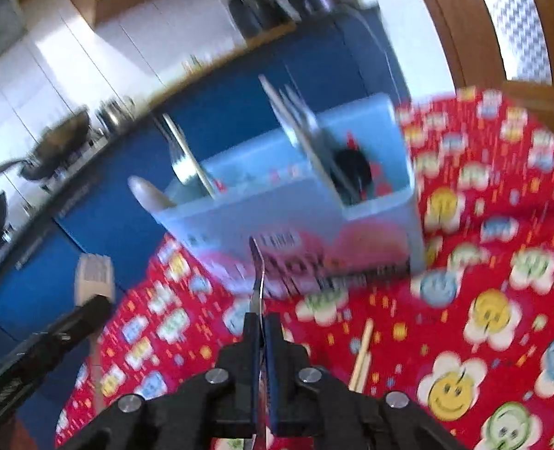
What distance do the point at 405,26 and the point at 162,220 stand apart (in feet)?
4.94

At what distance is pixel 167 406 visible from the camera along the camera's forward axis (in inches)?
2.48

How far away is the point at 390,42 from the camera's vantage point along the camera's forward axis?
1176 mm

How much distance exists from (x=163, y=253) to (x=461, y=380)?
0.40 m

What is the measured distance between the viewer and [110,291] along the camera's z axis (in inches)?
6.29

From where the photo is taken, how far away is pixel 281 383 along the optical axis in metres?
0.07

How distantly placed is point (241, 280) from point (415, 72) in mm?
1524

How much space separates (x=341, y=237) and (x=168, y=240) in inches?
12.82

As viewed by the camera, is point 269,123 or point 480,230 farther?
point 269,123

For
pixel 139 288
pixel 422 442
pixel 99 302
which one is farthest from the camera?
pixel 139 288

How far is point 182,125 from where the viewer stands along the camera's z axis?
718 millimetres

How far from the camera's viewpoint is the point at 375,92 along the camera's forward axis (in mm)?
1168

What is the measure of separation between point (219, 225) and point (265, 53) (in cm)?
84.1

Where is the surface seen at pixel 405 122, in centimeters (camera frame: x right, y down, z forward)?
(18.4, -14.8, 35.6)

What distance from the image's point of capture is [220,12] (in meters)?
1.14

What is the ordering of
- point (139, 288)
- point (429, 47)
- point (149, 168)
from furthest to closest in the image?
point (429, 47) > point (149, 168) > point (139, 288)

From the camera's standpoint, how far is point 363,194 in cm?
20.2

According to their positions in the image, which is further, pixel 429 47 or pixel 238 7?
pixel 429 47

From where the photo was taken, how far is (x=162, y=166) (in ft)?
2.34

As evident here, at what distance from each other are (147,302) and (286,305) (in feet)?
0.67

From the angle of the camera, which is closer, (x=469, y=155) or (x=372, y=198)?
(x=372, y=198)

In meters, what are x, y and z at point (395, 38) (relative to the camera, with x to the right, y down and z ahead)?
(0.628, -0.983, 1.145)

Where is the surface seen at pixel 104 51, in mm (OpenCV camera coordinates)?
(-726, -784, 894)
